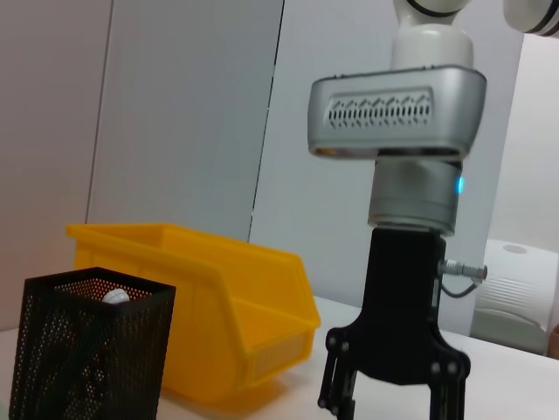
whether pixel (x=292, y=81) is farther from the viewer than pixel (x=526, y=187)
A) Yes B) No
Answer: B
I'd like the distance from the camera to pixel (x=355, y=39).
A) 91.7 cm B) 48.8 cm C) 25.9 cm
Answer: A
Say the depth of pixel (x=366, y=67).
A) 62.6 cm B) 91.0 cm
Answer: B
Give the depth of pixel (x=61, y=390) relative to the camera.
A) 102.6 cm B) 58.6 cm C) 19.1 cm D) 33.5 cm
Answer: D
